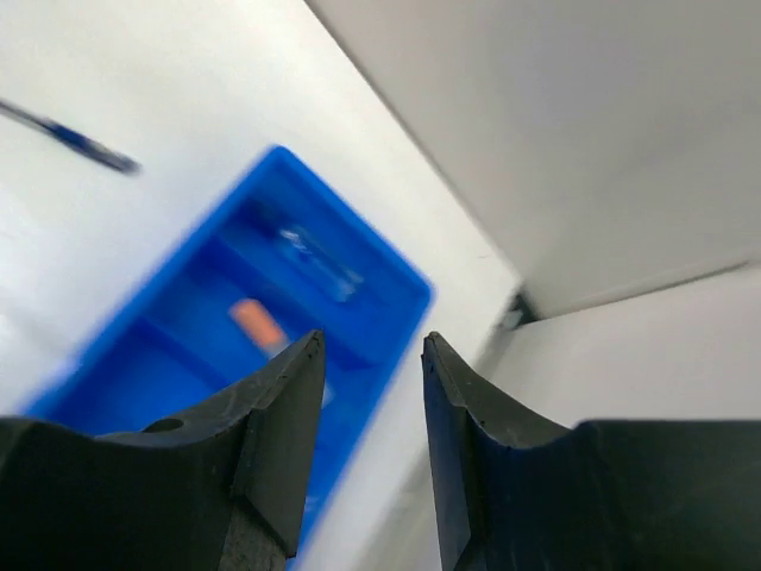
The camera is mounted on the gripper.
can see the blue divided tray: 1
pink-orange cap in frame: 1
